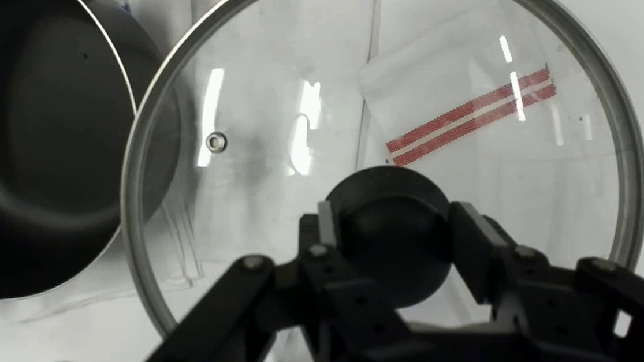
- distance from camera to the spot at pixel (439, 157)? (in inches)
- Roughly 14.6 inches from the viewpoint.
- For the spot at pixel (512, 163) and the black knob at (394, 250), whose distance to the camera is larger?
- The spot at pixel (512, 163) is further.
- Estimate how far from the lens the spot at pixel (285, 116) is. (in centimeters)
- Estimated at 36.5 centimeters.
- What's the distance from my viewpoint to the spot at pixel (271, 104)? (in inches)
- Somewhere near 14.3 inches.
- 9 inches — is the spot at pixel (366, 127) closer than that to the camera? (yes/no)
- no
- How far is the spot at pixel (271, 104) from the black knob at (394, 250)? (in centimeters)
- About 23.8 centimeters.
